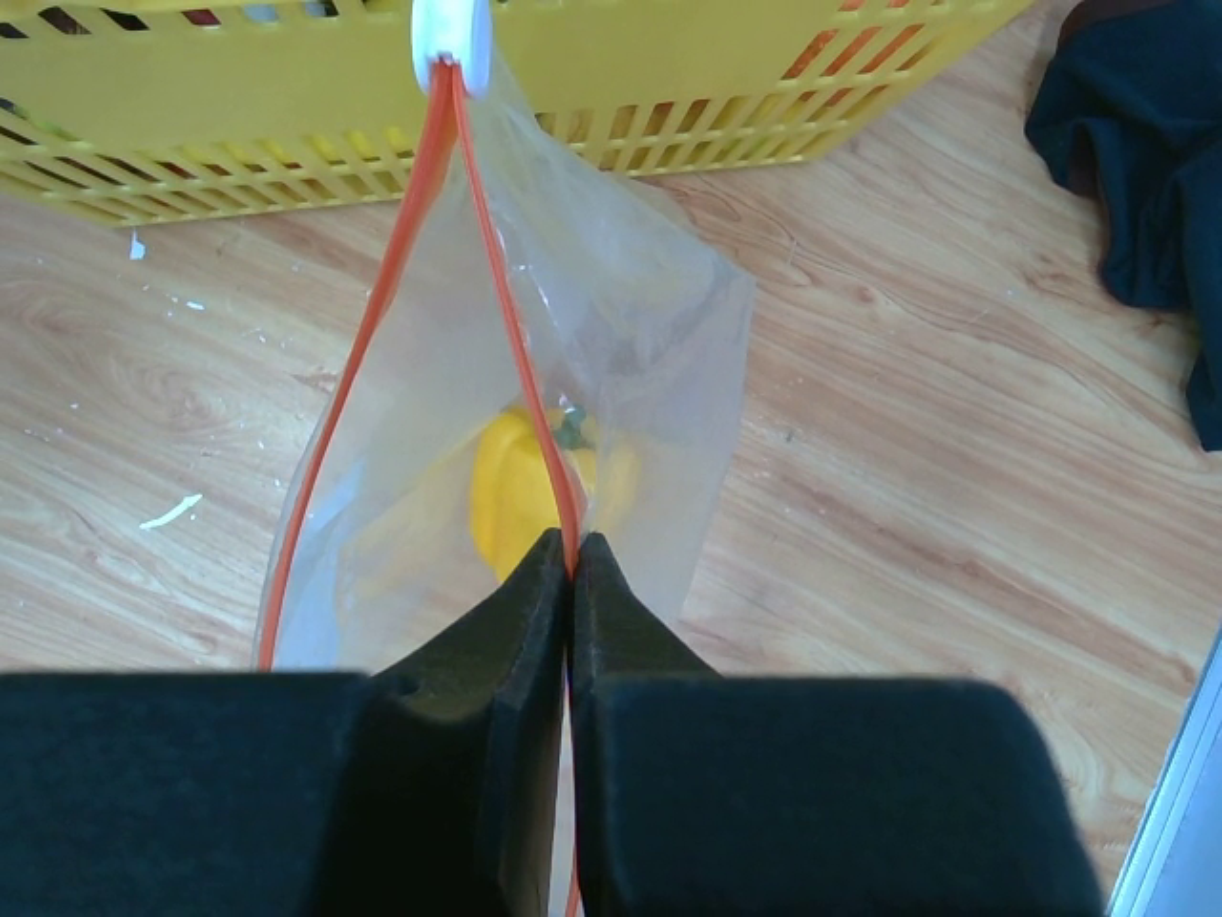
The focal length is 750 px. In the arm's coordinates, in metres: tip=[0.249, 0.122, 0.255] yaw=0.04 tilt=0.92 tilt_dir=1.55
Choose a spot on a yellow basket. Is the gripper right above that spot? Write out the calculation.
Yellow basket: at (149, 113)
Going straight down, the gripper lands at: (555, 516)
Error right in the picture ≈ -0.145 m
Error up in the picture ≈ 0.146 m
Picture right, in the arm's axes = (cos(yaw), sin(yaw)) = (cos(0.04), sin(0.04)) = (0.999, 0.040)
Picture up, in the arm's axes = (-sin(yaw), cos(yaw)) = (-0.040, 0.999)
Move = error right × picture right + error up × picture up = -0.145 × (0.999, 0.040) + 0.146 × (-0.040, 0.999) = (-0.151, 0.140) m
Goal = tip + move = (0.249, 0.122) + (-0.151, 0.140) = (0.098, 0.262) m
Length of the move = √((-0.151)² + 0.140²) = 0.206 m
Lined up (within 0.02 m)? 0.206 ≥ 0.02, so no
